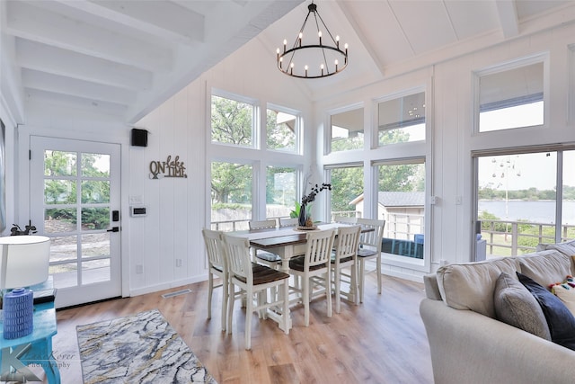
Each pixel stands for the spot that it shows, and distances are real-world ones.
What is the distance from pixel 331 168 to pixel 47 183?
4197mm

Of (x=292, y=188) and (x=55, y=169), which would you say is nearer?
(x=55, y=169)

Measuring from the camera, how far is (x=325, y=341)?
8.39 ft

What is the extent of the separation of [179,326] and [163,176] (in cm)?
196

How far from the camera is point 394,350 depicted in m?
2.41

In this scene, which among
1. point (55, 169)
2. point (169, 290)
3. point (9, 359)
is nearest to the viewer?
point (9, 359)

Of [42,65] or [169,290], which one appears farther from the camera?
[169,290]

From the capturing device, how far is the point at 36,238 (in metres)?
1.61

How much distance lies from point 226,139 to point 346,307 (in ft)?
9.81

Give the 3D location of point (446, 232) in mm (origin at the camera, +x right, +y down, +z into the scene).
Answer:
(2194, 556, 3941)

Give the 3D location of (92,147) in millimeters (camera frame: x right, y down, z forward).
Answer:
(-2305, -519, 3379)

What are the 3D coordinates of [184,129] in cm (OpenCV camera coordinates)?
(-145, -89, 404)

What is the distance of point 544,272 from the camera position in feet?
6.48

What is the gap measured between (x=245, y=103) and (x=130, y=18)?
129 inches

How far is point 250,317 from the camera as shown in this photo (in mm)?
2471

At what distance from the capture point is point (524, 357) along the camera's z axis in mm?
1248

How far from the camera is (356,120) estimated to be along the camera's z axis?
16.8 feet

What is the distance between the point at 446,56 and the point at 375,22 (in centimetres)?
108

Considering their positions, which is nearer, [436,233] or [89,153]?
[89,153]

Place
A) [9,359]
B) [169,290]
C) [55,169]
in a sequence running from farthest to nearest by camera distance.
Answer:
1. [169,290]
2. [55,169]
3. [9,359]

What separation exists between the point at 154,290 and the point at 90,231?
108 centimetres

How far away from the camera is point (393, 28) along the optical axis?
402 centimetres

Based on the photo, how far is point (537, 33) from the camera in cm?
326
